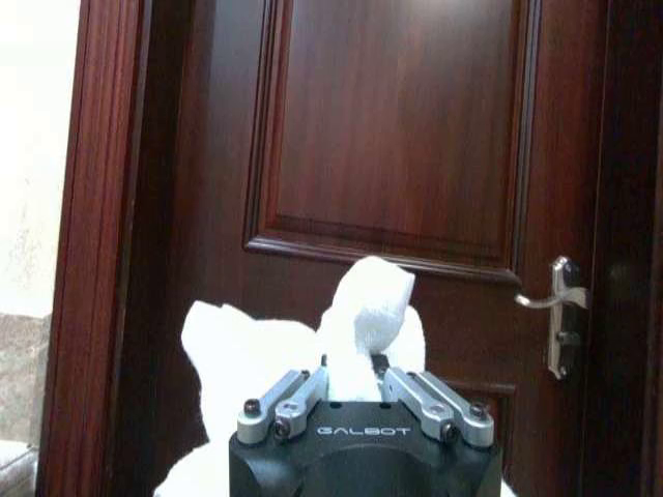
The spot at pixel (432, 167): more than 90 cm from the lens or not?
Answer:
Nope
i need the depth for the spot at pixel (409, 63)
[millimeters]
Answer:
544 mm
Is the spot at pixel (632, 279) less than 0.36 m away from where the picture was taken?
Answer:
Nope
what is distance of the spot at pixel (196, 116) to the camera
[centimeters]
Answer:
51.9 cm
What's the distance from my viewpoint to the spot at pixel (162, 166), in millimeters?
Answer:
470 mm
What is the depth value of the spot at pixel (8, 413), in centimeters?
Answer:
39.9 cm
